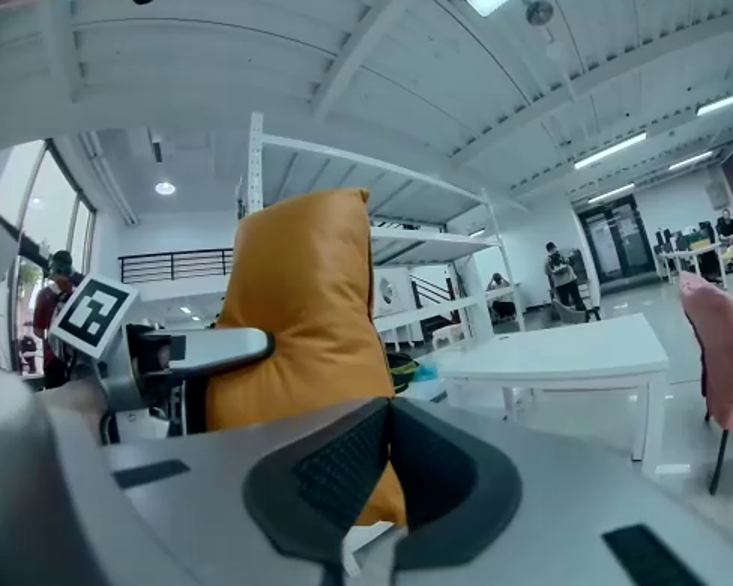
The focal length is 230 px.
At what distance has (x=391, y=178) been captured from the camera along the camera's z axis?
4.308ft

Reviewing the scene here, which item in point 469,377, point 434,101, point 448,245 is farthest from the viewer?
point 434,101

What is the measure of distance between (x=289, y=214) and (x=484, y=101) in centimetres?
274.5

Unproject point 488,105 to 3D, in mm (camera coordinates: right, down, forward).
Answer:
(1263, -2035, 1781)

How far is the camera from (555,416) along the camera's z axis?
1.19 meters

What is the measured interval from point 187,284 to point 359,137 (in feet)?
15.33

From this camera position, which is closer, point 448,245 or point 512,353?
point 512,353

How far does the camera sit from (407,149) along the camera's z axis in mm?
2246

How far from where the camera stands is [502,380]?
0.69m

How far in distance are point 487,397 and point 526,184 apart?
412.9 centimetres

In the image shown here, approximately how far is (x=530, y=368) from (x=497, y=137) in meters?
2.76

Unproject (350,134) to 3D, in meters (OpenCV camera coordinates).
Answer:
(-0.181, -1.493, 1.880)

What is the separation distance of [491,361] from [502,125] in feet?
9.06

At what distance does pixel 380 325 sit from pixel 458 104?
2407 mm

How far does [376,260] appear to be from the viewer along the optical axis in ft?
5.40

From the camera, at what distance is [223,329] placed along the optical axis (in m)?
0.16

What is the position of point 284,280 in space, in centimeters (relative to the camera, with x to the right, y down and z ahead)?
(-7.2, -1.1, 19.6)

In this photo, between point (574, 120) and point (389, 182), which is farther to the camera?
point (574, 120)

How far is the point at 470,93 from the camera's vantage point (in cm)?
163.7

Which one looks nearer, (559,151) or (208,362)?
(208,362)

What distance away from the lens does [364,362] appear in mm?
179

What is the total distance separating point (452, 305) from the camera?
3.964ft

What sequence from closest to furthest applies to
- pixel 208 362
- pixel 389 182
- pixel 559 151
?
1. pixel 208 362
2. pixel 389 182
3. pixel 559 151
